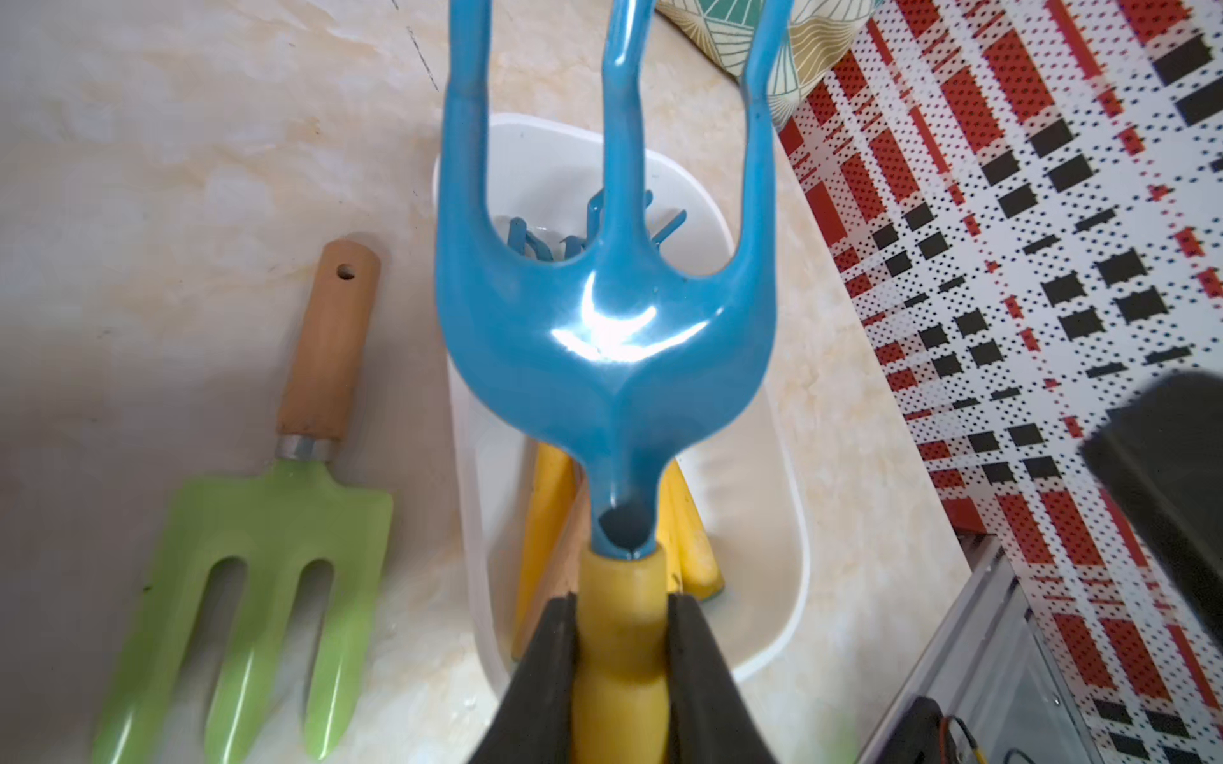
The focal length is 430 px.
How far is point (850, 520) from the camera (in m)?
0.34
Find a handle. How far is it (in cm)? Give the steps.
Pixel: (316, 404)
Edges: (308, 437), (351, 241)
Span in the image = sqrt((351 - 308)^2 + (437 - 241)^2) = 201 px
Real span: about 8.0 cm
Depth = focal length * real span / span in the image = 430 * 8.0 / 201 = 17.1 cm
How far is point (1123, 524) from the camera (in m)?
0.37
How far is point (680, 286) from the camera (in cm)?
8.0
